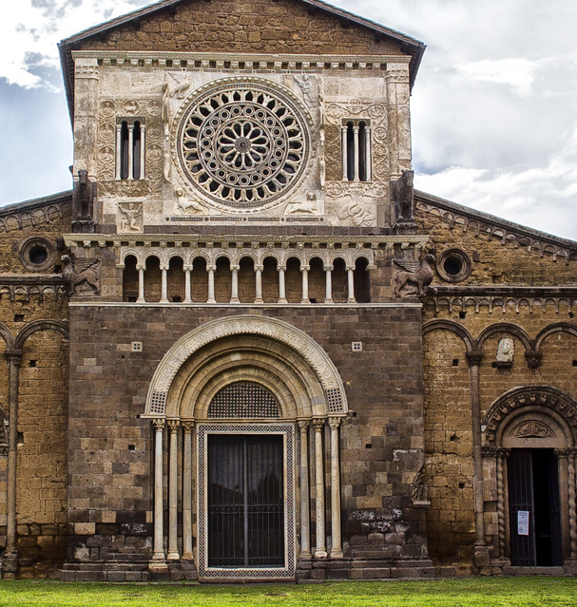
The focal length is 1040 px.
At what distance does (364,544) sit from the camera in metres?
23.5

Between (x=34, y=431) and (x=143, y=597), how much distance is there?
6975mm

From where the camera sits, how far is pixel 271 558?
24.2 m

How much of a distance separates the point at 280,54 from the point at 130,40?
12.3 feet

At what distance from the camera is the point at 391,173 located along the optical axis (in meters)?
25.8

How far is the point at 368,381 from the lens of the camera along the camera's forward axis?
957 inches

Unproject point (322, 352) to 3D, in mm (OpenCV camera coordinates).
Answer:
(800, 1161, 24347)

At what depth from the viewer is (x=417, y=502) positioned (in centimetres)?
2374

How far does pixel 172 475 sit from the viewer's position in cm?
2364

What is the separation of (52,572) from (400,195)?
12320 mm

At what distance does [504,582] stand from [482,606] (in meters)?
5.15

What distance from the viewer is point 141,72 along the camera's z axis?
25815 millimetres

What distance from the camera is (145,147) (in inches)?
1001

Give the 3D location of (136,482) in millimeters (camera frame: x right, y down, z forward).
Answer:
(-3473, 4080, 23462)

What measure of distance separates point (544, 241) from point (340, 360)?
21.4 ft

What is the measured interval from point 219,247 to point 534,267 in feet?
27.1

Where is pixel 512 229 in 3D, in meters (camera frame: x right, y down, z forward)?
(5.71, -1.89, 26.75)

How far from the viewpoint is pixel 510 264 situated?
26.8 m
